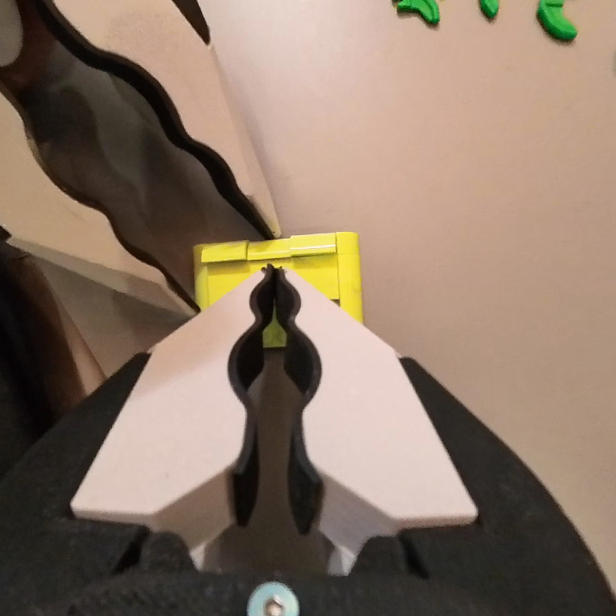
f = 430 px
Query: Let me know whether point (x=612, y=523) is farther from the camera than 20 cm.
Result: No
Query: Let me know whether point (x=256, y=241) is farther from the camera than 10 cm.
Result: Yes
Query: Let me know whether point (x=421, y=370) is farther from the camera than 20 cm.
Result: No
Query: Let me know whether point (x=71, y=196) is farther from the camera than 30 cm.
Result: No
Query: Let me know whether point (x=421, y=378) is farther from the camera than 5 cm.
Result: Yes
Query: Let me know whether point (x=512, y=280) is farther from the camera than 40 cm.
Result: No
